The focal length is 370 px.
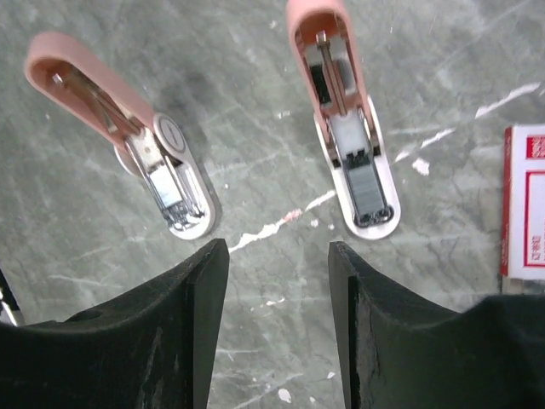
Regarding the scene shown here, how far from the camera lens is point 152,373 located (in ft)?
0.23

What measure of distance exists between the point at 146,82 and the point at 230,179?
0.07 m

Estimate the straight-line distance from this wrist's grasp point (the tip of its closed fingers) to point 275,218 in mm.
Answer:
49

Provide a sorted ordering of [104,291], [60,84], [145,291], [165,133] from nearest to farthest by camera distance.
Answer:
[145,291] → [60,84] → [165,133] → [104,291]

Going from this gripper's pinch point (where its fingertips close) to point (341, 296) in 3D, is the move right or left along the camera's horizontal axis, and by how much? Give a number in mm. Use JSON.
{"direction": "right", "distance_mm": 18}

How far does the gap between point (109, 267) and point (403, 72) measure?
19.7 cm

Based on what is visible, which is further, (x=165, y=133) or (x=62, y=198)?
(x=62, y=198)

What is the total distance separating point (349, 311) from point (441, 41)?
5.73 inches

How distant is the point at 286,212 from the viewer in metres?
0.20

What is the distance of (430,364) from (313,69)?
116mm

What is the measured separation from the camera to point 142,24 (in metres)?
0.21

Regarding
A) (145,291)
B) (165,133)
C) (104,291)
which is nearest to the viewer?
(145,291)

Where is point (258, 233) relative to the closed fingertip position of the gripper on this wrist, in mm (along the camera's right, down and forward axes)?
(-10, -3, 51)

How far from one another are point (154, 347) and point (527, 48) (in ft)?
0.64

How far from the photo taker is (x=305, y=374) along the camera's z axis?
0.20 metres

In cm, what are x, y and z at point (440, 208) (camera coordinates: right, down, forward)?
(8.3, 0.2, 17.7)

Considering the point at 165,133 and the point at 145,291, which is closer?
the point at 145,291

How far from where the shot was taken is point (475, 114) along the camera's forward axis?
17.0 cm

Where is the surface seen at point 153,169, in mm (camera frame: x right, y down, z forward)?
(-61, -18, 194)

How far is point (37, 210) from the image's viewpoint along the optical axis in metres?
0.23

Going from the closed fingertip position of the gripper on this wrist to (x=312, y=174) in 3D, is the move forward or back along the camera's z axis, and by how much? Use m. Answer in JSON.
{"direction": "forward", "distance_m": 0.042}

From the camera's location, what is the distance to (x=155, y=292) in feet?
0.30

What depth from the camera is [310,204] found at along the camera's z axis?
0.19m

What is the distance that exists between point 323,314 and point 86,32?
0.21 meters

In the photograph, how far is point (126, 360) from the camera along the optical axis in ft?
0.20

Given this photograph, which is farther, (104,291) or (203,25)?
(104,291)

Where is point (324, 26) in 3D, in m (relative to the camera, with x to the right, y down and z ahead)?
(0.018, -0.060, 0.123)
